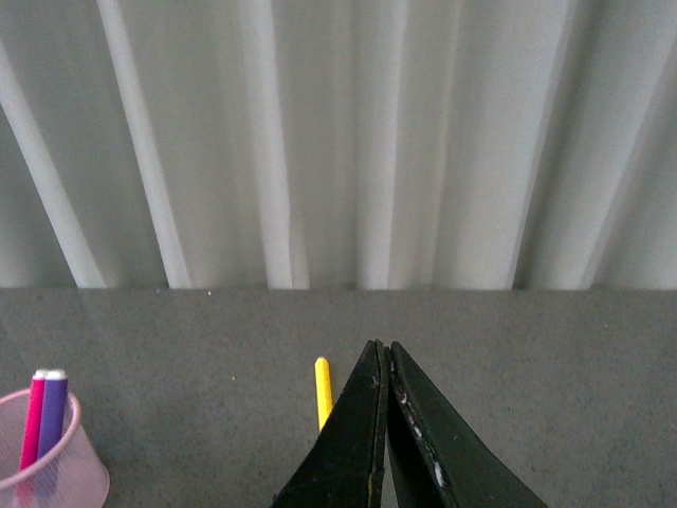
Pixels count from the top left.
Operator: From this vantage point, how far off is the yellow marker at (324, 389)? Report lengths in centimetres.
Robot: 44.7
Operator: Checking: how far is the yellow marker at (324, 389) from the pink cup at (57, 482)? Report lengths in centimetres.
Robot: 23.9
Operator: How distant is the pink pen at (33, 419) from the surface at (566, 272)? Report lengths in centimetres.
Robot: 65.7
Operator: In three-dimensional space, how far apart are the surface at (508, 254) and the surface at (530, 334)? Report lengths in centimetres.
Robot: 11.9
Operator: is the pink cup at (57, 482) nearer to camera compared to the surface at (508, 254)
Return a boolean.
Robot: True
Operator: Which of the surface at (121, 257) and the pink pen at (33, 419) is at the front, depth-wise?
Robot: pink pen at (33, 419)
